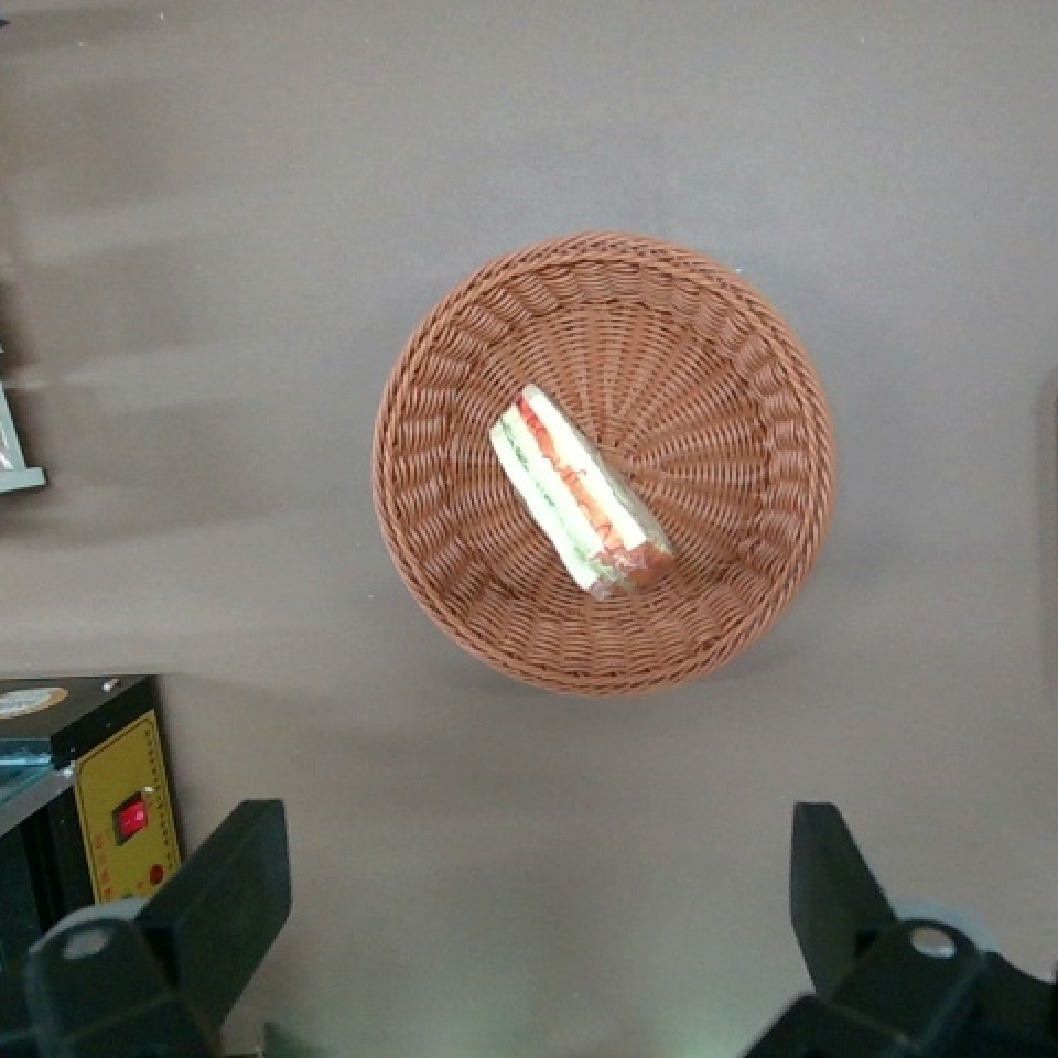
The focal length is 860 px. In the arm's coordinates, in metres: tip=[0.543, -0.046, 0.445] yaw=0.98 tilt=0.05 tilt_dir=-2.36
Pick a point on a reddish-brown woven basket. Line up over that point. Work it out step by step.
Reddish-brown woven basket: at (671, 362)
Spot straight below the gripper: (614, 545)
Offset right in the picture ~ 0.033 m
Offset up in the picture ~ 0.105 m
Picture right, in the arm's axes = (cos(yaw), sin(yaw)) = (cos(0.98), sin(0.98)) = (0.557, 0.830)
Picture up, in the arm's axes = (-sin(yaw), cos(yaw)) = (-0.830, 0.557)
Move = offset right * picture right + offset up * picture up = 0.033 * (0.557, 0.830) + 0.105 * (-0.830, 0.557) = (-0.069, 0.086) m
Target = tip + move = (0.543, -0.046) + (-0.069, 0.086) = (0.474, 0.040) m
Distance to move = sqrt((-0.069)**2 + 0.086**2) = 0.110 m
Lined up before the move (within 0.02 m)? 0.110 >= 0.02, so no
